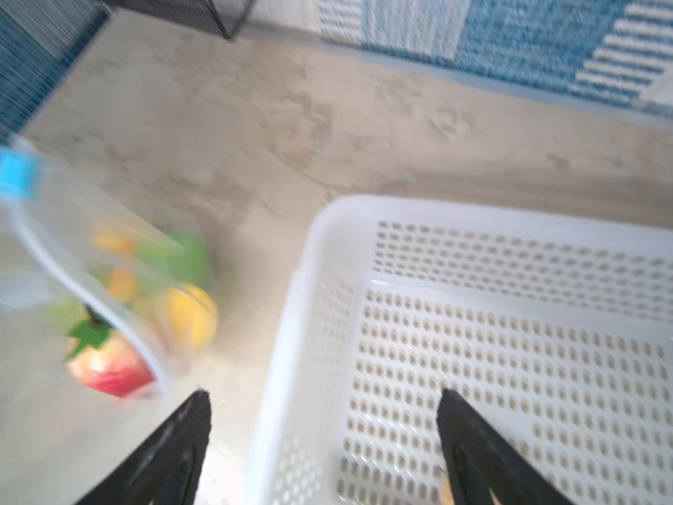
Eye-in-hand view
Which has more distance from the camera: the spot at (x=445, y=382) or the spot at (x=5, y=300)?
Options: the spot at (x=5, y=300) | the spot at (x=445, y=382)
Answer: the spot at (x=5, y=300)
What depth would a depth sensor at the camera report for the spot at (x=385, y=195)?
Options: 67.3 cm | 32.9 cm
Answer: 32.9 cm
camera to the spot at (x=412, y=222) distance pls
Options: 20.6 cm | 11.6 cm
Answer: 20.6 cm
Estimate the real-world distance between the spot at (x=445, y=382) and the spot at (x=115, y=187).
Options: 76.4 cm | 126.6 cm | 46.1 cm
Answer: 46.1 cm
